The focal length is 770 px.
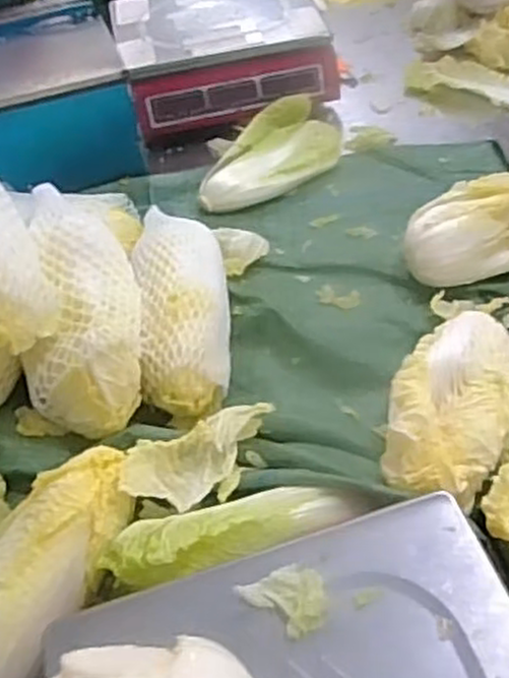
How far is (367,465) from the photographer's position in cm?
65.5

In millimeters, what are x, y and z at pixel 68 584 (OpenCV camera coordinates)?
(-136, 180, 587)

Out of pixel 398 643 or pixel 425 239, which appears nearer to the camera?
pixel 398 643

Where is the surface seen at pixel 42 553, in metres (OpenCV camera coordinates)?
(-0.156, 0.157, 0.586)

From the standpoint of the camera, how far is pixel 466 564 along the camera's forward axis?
1.690 ft

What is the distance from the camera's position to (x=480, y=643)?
486 mm

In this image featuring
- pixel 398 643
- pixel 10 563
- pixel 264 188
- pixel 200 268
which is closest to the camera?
pixel 398 643

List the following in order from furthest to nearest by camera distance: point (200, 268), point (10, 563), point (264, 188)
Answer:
point (264, 188), point (200, 268), point (10, 563)

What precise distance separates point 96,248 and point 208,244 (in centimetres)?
11.8

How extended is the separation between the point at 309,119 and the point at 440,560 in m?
0.698

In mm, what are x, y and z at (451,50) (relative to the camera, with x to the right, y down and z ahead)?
(305, -447, 1156)

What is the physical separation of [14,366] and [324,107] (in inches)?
23.04

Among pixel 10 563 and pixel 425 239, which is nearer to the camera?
pixel 10 563

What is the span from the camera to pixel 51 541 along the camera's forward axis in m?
0.589

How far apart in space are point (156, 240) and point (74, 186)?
208 mm

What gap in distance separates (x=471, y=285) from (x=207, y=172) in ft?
1.212

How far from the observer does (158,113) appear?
1028 millimetres

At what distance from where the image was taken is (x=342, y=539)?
0.543 meters

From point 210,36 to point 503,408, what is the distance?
26.57 inches

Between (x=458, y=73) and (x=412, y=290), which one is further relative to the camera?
(x=458, y=73)

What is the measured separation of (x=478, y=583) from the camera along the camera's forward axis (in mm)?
504

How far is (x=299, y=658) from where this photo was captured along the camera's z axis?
494 mm

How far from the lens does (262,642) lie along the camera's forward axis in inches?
19.69
